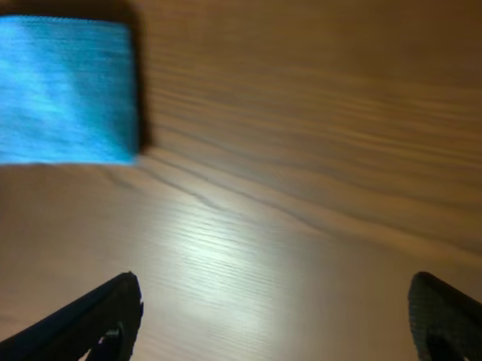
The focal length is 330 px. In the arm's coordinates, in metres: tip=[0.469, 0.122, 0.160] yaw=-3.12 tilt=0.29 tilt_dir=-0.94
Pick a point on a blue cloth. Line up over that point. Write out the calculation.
Blue cloth: at (43, 78)
Where the gripper would land: (307, 182)
Offset right in the image ~ -0.195 m
Offset up in the image ~ 0.080 m
Image right, in the arm's axes = (cos(yaw), sin(yaw)) = (cos(-3.12), sin(-3.12)) = (-1.000, -0.022)
Image up, in the arm's axes = (-sin(yaw), cos(yaw)) = (0.022, -1.000)
Move = offset right * image right + offset up * image up = -0.195 * (-1.000, -0.022) + 0.080 * (0.022, -1.000) = (0.197, -0.076) m
New position = tip + move = (0.469, 0.122) + (0.197, -0.076) = (0.666, 0.046) m
Length of the move = sqrt(0.197**2 + (-0.076)**2) = 0.211 m
Lined up before moving (within 0.02 m)? 0.211 >= 0.02, so no
